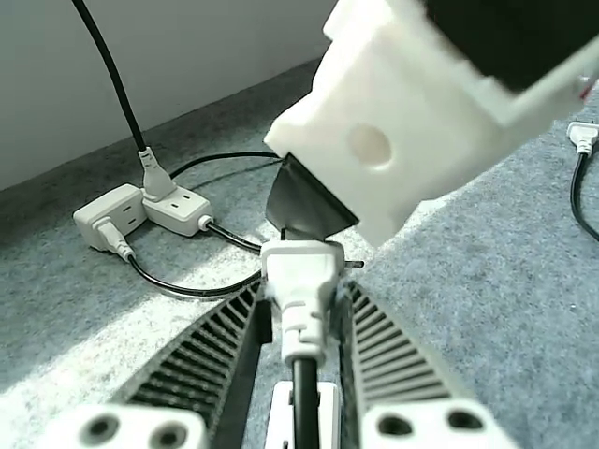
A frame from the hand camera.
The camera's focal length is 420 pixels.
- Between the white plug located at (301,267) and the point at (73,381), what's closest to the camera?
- The white plug located at (301,267).
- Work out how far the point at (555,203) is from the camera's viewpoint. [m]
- Around 0.337 metres.
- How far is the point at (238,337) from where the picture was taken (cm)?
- Around 10.2 centimetres.
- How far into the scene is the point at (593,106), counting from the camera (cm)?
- Around 47.5 centimetres.
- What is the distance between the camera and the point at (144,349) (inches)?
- Around 10.1 inches.
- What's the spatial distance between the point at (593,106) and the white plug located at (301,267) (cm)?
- Around 50.4 centimetres.
